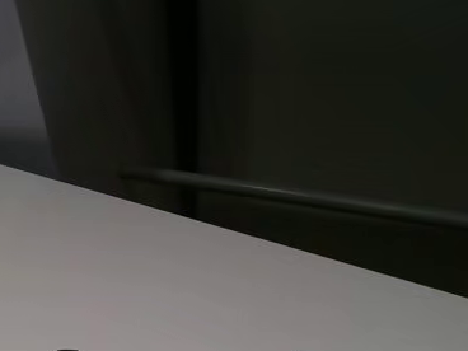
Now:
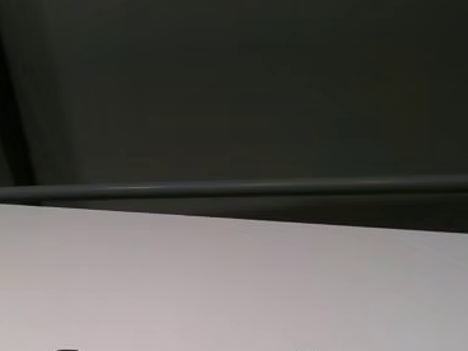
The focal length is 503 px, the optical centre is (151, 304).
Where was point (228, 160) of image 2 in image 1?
[413, 183]
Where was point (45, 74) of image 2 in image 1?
[239, 62]
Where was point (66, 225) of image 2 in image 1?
[282, 275]
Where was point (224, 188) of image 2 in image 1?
[416, 226]
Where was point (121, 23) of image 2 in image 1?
[338, 23]
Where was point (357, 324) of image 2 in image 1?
out of view
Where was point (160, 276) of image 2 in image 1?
out of view
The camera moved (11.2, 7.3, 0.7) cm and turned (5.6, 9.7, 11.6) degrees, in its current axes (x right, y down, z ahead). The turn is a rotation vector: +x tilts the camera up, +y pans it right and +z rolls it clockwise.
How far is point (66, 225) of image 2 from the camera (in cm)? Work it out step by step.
In image 1: (282, 275)
Lens distortion: small
Without the rotation = (282, 275) rotated by (-5.6, -9.7, -11.6) degrees = (191, 308)
Shift in x = 191 - 66 = 125 px
Pixels from centre = 191 - 151 = 40 px
Depth = (focal length * move right - pixels from centre * move ahead) / shift = (503 * 11.2 - 40 * 0.7) / 125 = (5633.6 - 28) / 125 = 5605.6 / 125 = 44.8 cm
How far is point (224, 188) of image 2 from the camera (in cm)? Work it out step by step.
In image 1: (416, 226)
Lens distortion: small
Without the rotation = (416, 226) rotated by (-5.6, -9.7, -11.6) degrees = (299, 240)
Shift in x = 299 - 224 = 75 px
Pixels from centre = 299 - 151 = 148 px
Depth = (focal length * move right - pixels from centre * move ahead) / shift = (503 * 11.2 - 148 * 0.7) / 75 = (5633.6 - 103.6) / 75 = 5530 / 75 = 73.7 cm
